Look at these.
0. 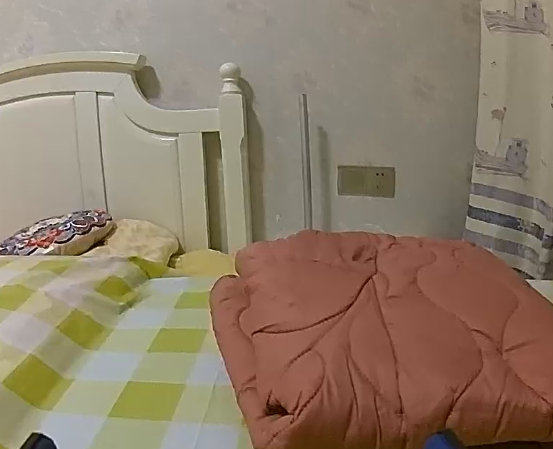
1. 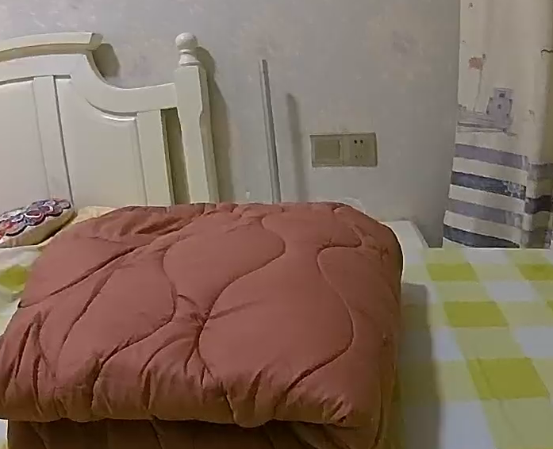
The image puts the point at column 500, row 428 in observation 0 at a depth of 19.6 cm.
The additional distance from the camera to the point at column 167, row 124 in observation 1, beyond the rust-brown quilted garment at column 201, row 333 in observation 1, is 107.0 cm.
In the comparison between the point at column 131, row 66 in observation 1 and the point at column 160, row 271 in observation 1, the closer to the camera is the point at column 160, row 271 in observation 1.
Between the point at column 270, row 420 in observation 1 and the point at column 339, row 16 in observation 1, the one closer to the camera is the point at column 270, row 420 in observation 1.
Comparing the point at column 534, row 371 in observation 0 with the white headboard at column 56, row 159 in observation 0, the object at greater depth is the white headboard at column 56, row 159 in observation 0.
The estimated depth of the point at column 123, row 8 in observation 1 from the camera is 127.7 cm.
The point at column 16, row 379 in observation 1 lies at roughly 22.6 cm from the camera.
